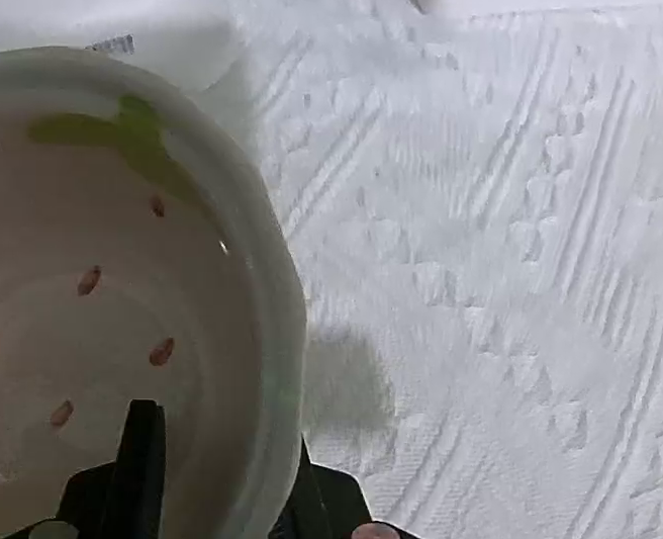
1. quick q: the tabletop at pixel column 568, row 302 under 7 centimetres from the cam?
No.
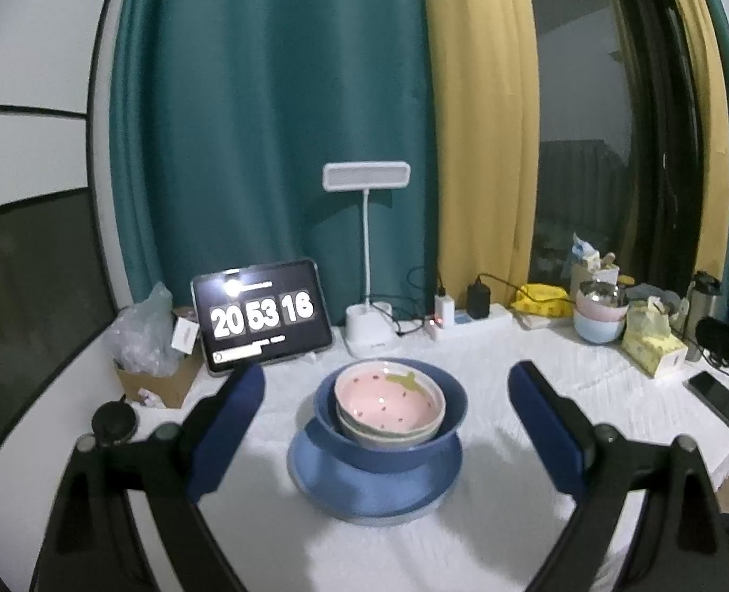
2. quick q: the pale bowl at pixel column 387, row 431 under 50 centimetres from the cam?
Yes.
